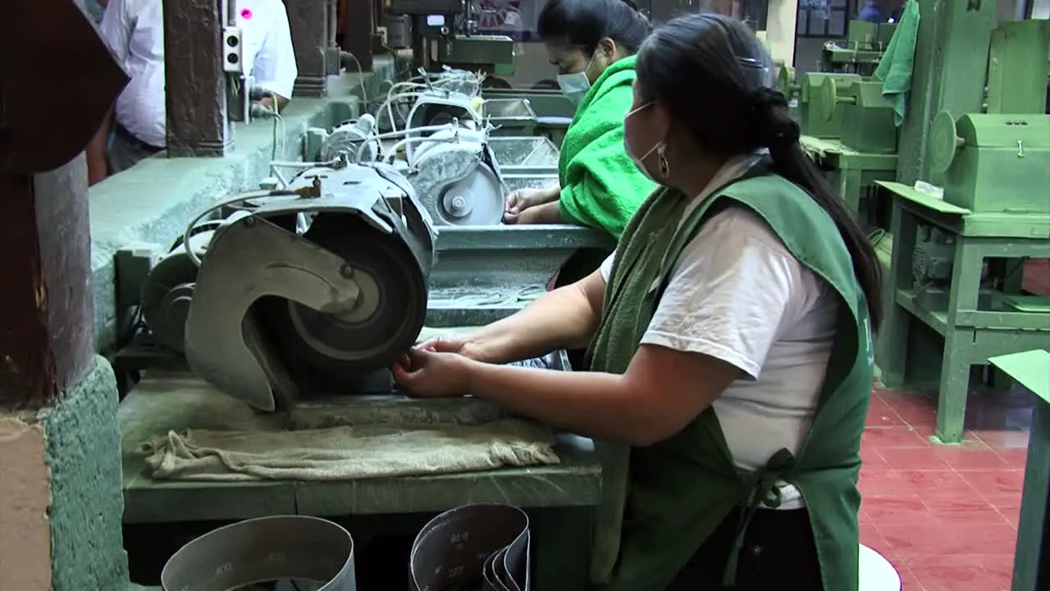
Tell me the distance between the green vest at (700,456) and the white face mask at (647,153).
~0.50 meters
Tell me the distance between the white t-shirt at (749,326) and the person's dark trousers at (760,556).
~0.42 meters
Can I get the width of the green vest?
~0.44 meters
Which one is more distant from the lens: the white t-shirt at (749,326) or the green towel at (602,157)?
the green towel
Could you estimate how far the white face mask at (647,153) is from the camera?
~2.53 meters
